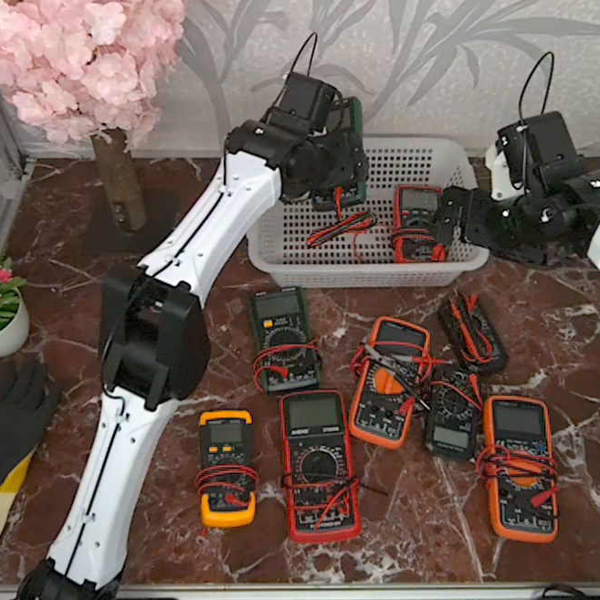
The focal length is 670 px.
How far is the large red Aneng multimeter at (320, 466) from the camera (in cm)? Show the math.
Endpoints: (286, 469), (353, 463)
Real span ≈ 8.5 cm
Apparent span = √((353 − 286)² + (469 − 463)²) = 67 px
Depth = focal length × real span / apparent span = 670 × 8.5 / 67 = 85.0 cm
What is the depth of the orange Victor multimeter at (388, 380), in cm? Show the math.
Endpoints: (372, 442), (405, 317)
Real span ≈ 17.7 cm
Apparent span = √((405 − 372)² + (442 − 317)²) = 129 px
Depth = focal length × real span / apparent span = 670 × 17.7 / 129 = 91.9 cm
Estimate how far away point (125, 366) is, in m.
0.643
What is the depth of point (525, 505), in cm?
80.5
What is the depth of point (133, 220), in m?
1.099
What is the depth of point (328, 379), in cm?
95.2
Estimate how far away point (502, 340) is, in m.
0.986
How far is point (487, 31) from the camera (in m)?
1.083
